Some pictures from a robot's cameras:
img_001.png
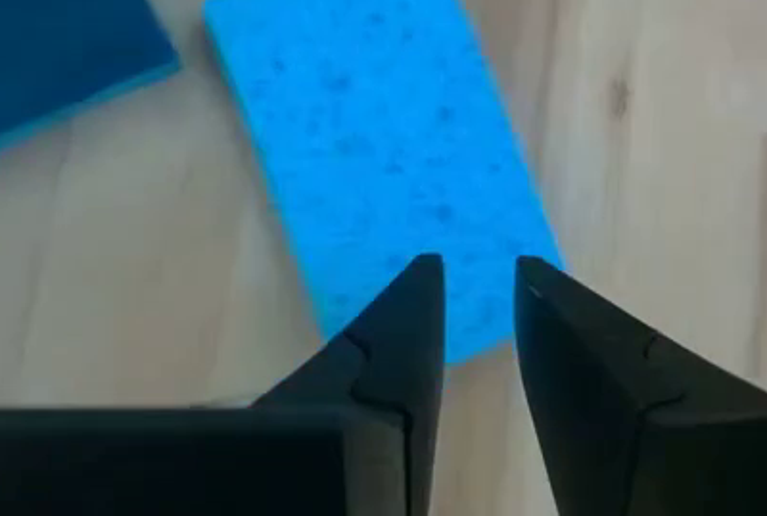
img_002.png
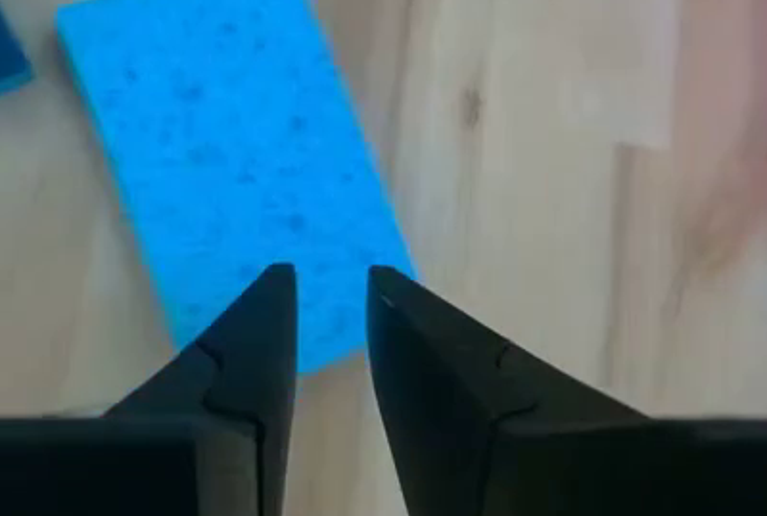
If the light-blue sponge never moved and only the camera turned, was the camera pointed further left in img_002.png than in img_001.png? no
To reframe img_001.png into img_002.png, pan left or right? right
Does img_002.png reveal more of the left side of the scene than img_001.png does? no
